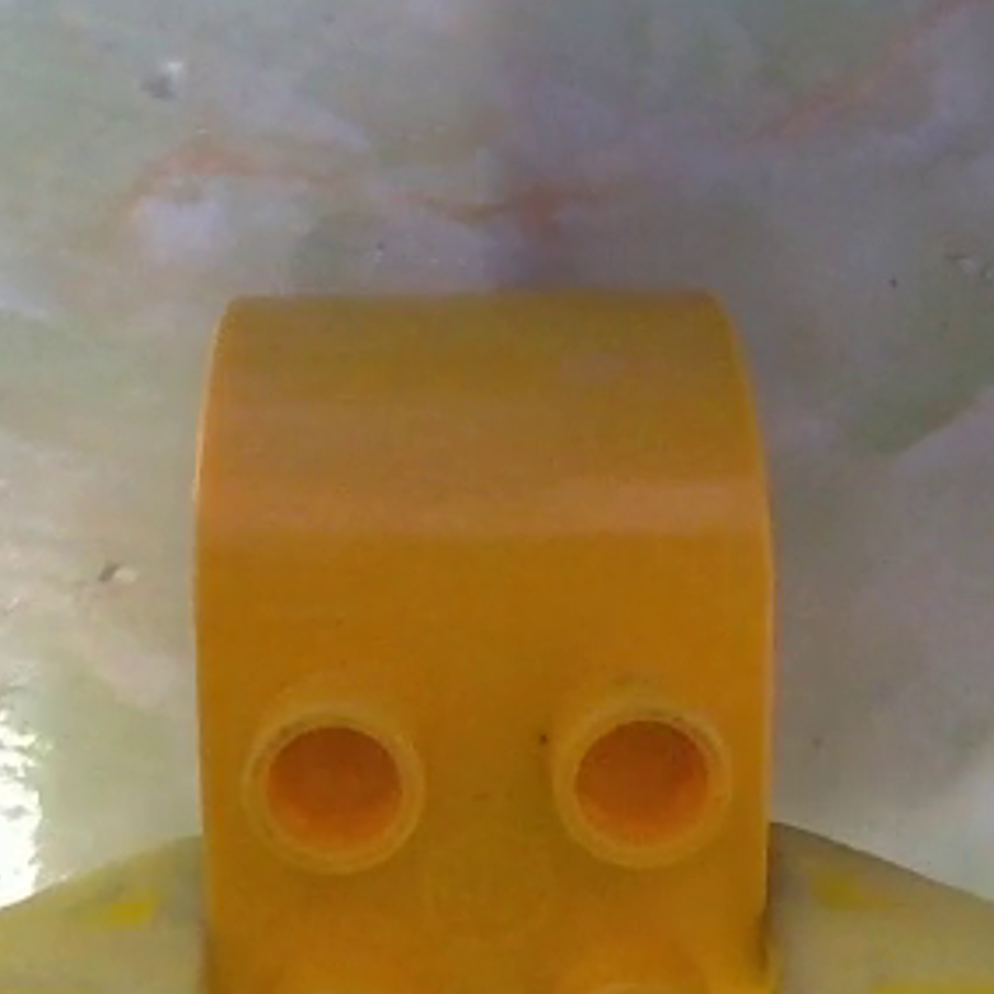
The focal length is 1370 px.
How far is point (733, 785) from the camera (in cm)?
7.4
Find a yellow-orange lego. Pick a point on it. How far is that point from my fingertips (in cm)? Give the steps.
Where the fingertips would meet: at (483, 906), depth ≈ 9.3 cm
Yellow-orange lego: at (484, 509), depth ≈ 7.4 cm
Ahead = object depth − fingertip depth = 7.4 − 9.3 = -1.9 cm
Right of the fingertips ≈ 0.0 cm
Down from the fingertips ≈ -2.9 cm
Total distance = √(ahead² + right² + down²) = √((-1.9)² + 0.0² + (-2.9)²) = 3.5 cm
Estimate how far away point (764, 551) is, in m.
0.075
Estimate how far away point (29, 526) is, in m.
0.098
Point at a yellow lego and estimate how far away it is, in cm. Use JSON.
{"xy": [491, 946], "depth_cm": 7.6}
